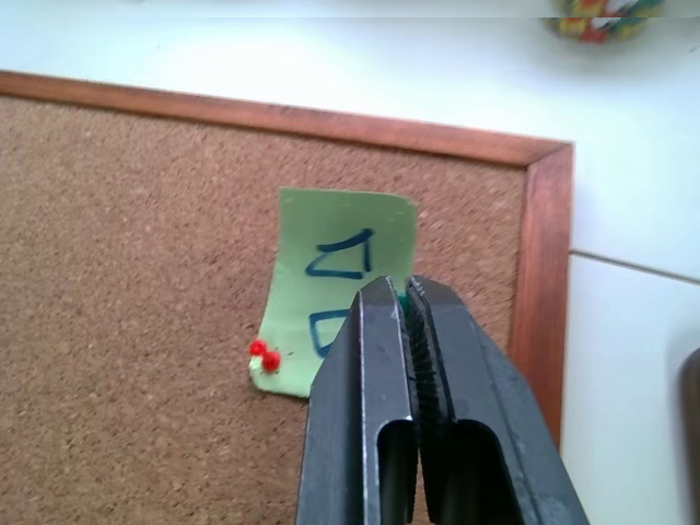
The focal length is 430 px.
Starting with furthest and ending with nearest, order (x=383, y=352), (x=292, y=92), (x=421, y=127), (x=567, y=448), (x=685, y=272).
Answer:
1. (x=292, y=92)
2. (x=421, y=127)
3. (x=685, y=272)
4. (x=567, y=448)
5. (x=383, y=352)

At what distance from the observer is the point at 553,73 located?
21.8 centimetres

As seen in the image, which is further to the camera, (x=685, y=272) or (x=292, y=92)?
(x=292, y=92)

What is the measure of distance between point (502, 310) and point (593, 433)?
0.154 ft

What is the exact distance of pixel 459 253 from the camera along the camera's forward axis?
0.539 feet

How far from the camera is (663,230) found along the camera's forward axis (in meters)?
0.167

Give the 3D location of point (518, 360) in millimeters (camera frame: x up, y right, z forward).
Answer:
(-32, 57, 140)

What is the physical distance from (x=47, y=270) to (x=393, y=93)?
17.9cm

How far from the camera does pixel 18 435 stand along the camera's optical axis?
0.464 ft

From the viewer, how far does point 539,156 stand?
0.183 meters

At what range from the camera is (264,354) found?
14.4 cm

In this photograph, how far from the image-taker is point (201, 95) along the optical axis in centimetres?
22.3

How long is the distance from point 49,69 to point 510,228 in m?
0.273

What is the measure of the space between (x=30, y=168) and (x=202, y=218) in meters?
0.101

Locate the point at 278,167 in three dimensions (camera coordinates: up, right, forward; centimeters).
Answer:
(4.3, -3.0, 19.4)

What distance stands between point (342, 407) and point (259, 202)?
0.136 meters

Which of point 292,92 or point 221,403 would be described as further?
point 292,92

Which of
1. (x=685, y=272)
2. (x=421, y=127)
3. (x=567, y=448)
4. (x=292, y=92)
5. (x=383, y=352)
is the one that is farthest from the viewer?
(x=292, y=92)

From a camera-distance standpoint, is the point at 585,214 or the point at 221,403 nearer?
the point at 221,403

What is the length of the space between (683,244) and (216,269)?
0.181m

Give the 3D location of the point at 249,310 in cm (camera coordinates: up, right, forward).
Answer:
(-1.7, -3.5, 15.9)

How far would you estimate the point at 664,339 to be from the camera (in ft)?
0.482

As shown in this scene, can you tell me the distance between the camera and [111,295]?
167mm
